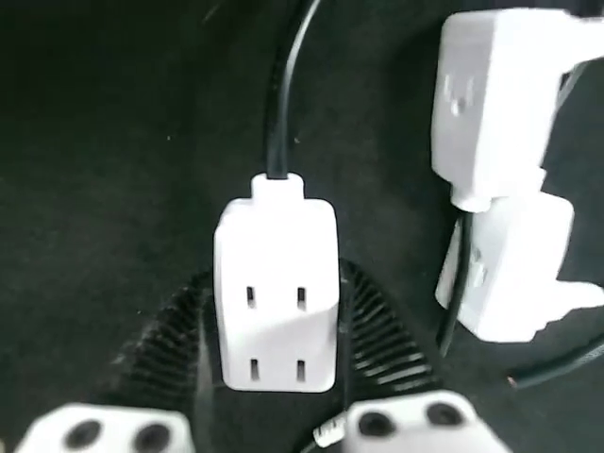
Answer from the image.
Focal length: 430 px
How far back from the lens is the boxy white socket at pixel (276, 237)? 10.4 cm.
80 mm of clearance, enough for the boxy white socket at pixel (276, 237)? Yes.
